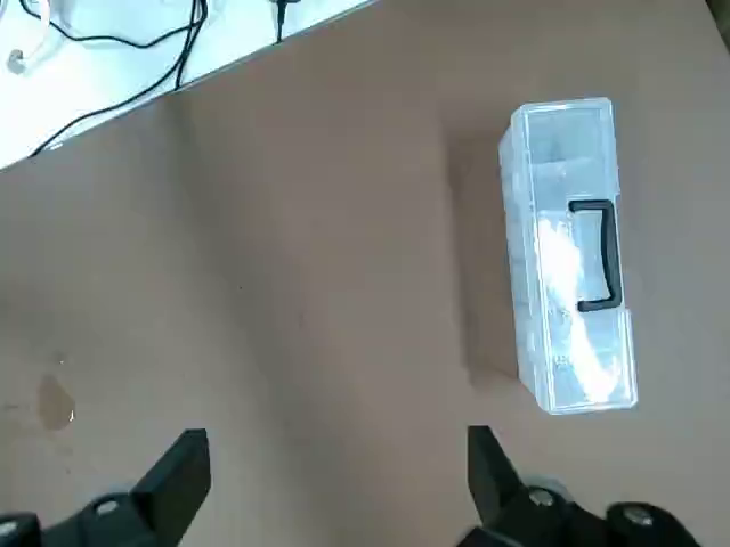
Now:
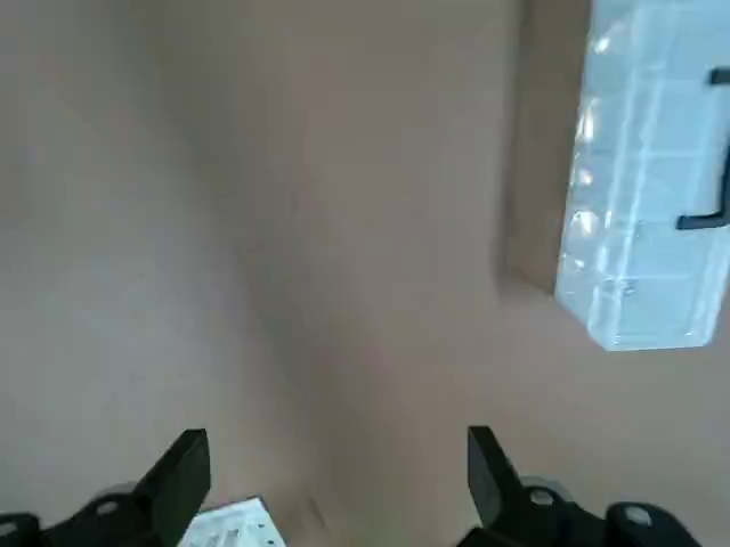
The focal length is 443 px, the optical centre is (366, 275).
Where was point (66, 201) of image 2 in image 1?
[140, 329]
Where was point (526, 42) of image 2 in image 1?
[455, 195]
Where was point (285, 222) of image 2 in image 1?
[295, 334]
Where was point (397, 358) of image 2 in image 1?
[392, 443]
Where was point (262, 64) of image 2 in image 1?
[277, 226]
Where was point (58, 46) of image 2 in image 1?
[147, 228]
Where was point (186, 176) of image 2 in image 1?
[224, 305]
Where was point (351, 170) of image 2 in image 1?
[342, 292]
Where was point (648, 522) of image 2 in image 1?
on the gripper
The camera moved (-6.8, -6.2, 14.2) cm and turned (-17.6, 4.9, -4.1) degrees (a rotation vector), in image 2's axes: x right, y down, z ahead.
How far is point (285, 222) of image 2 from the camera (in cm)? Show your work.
Same point in image 1: (295, 334)
Lens distortion: small
Corrected for the turn = (295, 334) rotated by (17.6, -4.9, 4.1) degrees = (255, 190)
Disparity in y = 190 − 222 = -32 px
Pixels from centre = 190 − 275 = -85 px
Depth = (focal length × move down − pixels from centre × move ahead) / disparity = (443 × (-6.2) − (-85) × 14.2) / (-32) = (-2746.6 − (-1207)) / (-32) = -1539.6 / (-32) = 48.1 cm
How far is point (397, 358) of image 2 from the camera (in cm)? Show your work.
Same point in image 1: (392, 443)
Lens distortion: small
Corrected for the turn = (392, 443) rotated by (17.6, -4.9, 4.1) degrees = (347, 300)
Disparity in y = 300 − 358 = -58 px
Pixels from centre = 300 − 275 = 25 px
Depth = (focal length × move down − pixels from centre × move ahead) / disparity = (443 × (-6.2) − 25 × 14.2) / (-58) = (-2746.6 − 355) / (-58) = -3101.6 / (-58) = 53.5 cm
